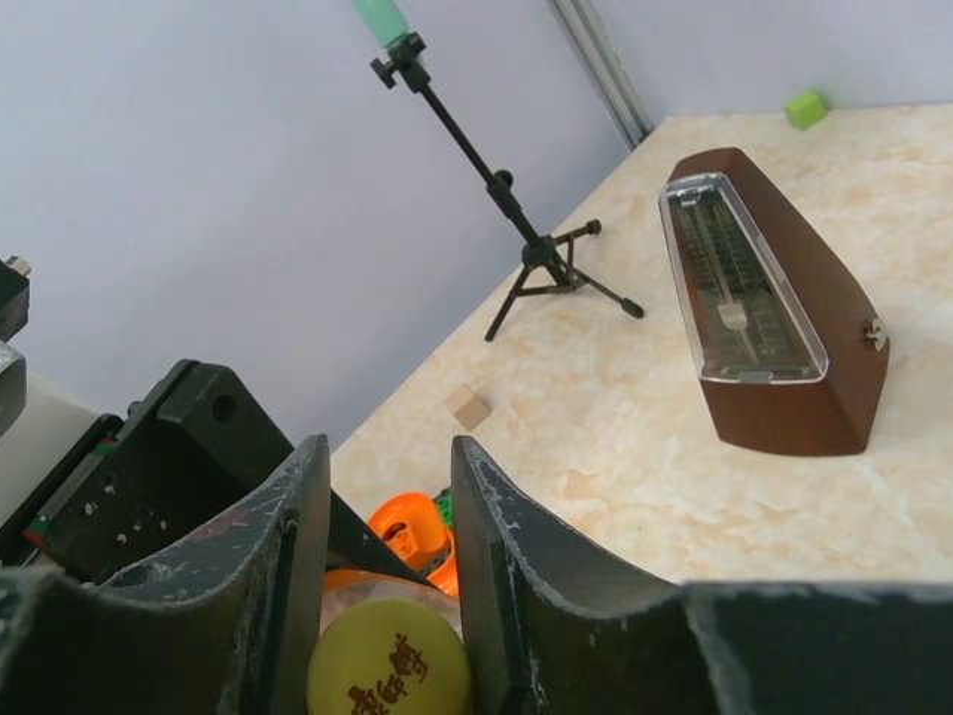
Question: If I want to set a napkin beside the metronome at x=785, y=328 on the side away from the yellow cap at x=390, y=659, which side of the metronome at x=785, y=328 is that in the image, right or left?
Answer: right

Question: Which is nearer to bumping into the bottom border of the picture: the yellow cap at x=390, y=659 or the metronome at x=785, y=328?
Answer: the yellow cap

Question: Suppose you stand behind the camera facing the same way. Which shoulder, left or right, is the metronome at x=785, y=328 farther from?
Answer: left

Question: If the camera may only move in a straight line, which of the yellow cap at x=390, y=659 or the metronome at x=785, y=328 is the longer trip to bump?
Answer: the metronome

Question: Comparing closeness to the camera, which of these claims is accurate: the yellow cap at x=390, y=659 is nearer or the metronome at x=785, y=328 is nearer?
Answer: the yellow cap is nearer

